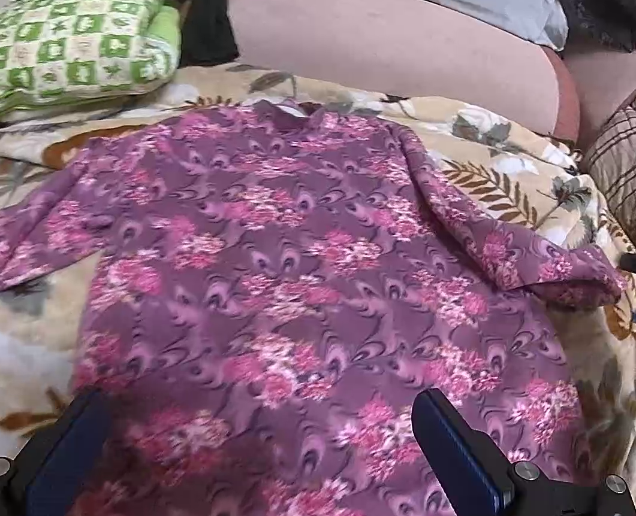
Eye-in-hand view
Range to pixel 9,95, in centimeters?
Around 35.1cm.

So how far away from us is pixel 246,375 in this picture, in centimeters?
Around 21.8cm.

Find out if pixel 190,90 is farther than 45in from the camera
No.

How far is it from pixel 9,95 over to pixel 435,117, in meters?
Around 0.654m.

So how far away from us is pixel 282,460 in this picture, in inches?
Around 7.7in.

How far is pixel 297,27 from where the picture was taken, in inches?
Around 20.1in.

